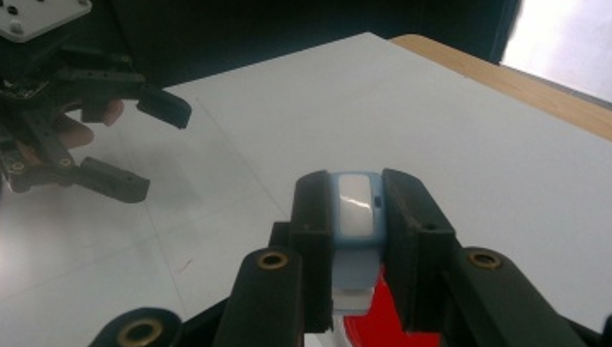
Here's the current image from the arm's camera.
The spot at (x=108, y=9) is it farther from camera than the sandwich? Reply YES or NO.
Sandwich not visible
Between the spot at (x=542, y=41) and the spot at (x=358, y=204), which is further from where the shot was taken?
spot at (x=542, y=41)
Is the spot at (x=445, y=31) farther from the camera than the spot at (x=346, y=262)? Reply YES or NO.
YES
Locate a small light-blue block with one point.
(x=358, y=209)
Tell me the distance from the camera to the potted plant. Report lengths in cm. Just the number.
Potted plant not found
